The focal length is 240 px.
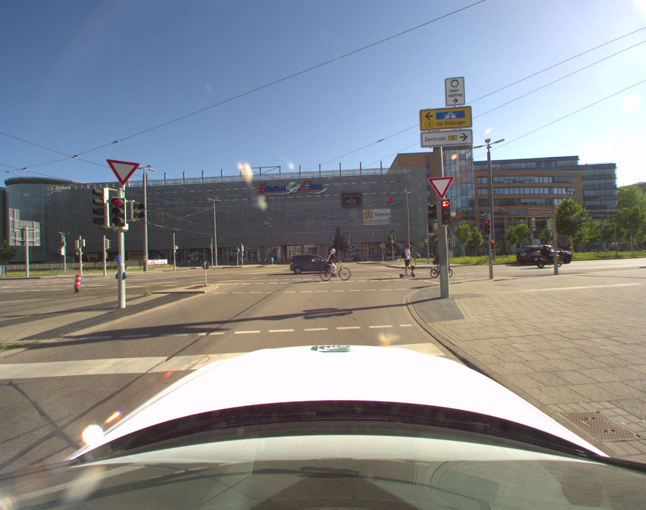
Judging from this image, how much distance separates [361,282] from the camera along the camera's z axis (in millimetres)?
12661

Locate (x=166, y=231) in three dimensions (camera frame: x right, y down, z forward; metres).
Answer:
(-43.27, -5.82, 65.07)

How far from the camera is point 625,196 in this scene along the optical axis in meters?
77.2

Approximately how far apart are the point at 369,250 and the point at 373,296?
46.3 meters

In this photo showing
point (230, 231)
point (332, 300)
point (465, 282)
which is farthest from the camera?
point (230, 231)

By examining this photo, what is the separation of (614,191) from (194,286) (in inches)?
4394

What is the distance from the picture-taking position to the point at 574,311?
532cm

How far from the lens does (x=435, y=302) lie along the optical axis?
7212 mm

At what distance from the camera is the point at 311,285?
11.9 meters

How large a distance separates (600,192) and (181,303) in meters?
110

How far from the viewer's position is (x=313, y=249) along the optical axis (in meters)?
63.6

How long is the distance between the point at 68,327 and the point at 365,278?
39.1 ft

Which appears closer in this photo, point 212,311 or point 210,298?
point 212,311

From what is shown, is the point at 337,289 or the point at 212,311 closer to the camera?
the point at 212,311

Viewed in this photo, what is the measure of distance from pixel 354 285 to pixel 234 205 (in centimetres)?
6026

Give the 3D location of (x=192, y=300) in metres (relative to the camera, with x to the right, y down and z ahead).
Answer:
(-4.67, 1.59, 8.37)

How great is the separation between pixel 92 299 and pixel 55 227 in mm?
88372

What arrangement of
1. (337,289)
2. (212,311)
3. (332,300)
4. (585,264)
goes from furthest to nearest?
(585,264), (337,289), (332,300), (212,311)

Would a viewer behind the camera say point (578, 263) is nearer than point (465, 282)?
No

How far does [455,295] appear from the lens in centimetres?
820

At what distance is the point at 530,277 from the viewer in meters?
12.7

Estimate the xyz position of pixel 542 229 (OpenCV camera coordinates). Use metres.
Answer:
(60.17, -6.55, 67.75)

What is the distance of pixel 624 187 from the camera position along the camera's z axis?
76670mm
